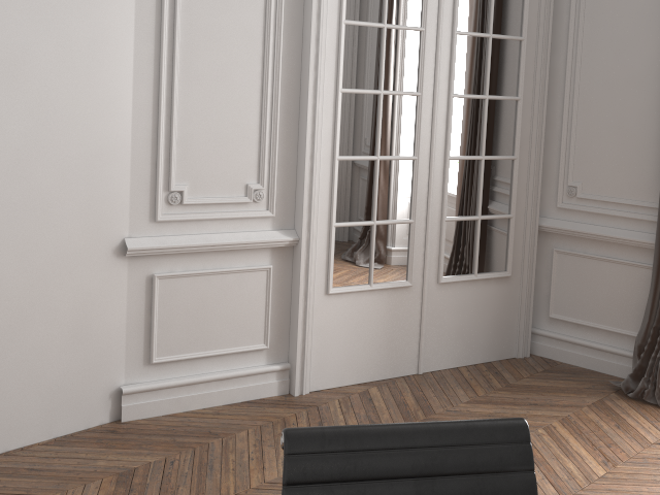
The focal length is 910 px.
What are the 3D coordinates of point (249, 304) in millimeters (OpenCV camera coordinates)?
(-384, 269, 4420)

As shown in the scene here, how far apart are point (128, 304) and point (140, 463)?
2.36ft

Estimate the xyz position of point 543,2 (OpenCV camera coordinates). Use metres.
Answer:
(1.20, -1.37, 4.97)

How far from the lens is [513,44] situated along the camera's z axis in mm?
4930

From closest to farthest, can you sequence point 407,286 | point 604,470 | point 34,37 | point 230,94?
1. point 34,37
2. point 604,470
3. point 230,94
4. point 407,286

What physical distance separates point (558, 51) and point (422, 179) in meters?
1.18

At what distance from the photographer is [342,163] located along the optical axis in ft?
14.8

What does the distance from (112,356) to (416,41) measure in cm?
212

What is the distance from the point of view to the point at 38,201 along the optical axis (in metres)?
3.72

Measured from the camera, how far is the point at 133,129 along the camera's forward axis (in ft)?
13.1

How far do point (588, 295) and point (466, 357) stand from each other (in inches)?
30.6

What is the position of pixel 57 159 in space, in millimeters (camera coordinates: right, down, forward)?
(-1107, -361, 3747)

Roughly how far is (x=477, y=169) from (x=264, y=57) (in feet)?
4.64

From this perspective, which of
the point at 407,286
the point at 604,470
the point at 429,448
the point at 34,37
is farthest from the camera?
the point at 407,286

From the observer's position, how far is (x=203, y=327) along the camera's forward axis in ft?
14.2

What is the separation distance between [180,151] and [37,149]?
0.66m

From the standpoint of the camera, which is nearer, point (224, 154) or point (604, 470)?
point (604, 470)

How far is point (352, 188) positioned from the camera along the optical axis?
14.9 feet

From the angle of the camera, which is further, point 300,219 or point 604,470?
point 300,219

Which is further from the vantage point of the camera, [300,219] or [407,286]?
[407,286]

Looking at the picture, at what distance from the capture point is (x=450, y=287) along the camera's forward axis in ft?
16.4

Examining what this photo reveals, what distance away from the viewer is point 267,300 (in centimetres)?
446

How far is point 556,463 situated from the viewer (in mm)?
3879
